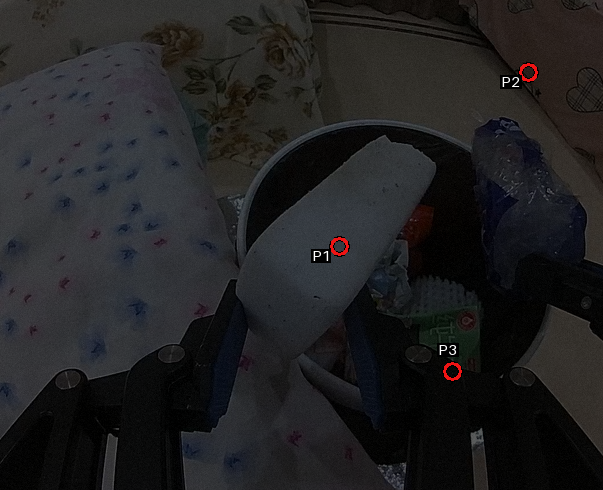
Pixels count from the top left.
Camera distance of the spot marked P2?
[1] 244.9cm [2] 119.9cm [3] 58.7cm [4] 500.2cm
[2]
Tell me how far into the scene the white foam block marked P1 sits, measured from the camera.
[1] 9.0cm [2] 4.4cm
[1]
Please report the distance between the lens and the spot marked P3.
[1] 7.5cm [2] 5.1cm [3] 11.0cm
[1]
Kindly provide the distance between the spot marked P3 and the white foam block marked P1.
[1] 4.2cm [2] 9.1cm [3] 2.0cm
[1]
